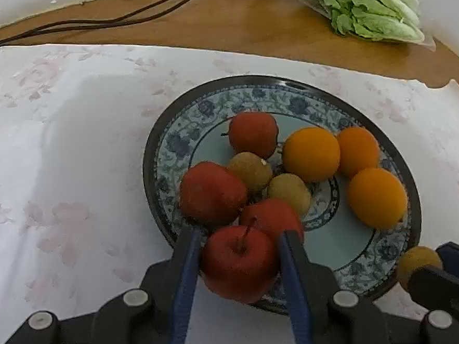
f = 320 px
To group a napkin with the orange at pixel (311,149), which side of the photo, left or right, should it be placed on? right
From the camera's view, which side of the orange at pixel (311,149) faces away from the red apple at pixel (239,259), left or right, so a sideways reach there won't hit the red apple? right
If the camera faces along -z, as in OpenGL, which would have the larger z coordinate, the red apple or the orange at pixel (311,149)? the red apple
